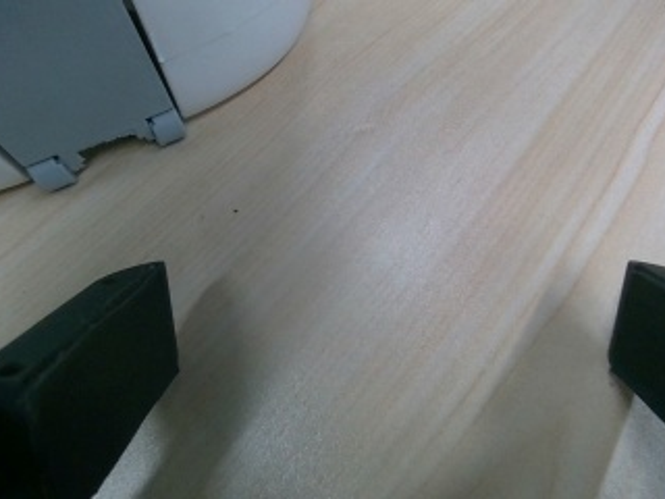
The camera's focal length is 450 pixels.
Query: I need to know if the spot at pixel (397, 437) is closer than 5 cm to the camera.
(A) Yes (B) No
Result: (B) No
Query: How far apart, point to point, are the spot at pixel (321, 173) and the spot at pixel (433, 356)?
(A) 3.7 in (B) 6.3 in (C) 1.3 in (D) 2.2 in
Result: (D) 2.2 in
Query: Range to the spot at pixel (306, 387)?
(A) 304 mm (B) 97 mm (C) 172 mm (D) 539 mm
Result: (B) 97 mm
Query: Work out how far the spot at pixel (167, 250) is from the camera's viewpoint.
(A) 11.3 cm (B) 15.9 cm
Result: (A) 11.3 cm
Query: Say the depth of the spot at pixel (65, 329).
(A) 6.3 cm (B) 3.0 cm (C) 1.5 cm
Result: (A) 6.3 cm
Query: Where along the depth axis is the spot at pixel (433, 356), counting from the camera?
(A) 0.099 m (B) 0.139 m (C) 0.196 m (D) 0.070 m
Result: (A) 0.099 m
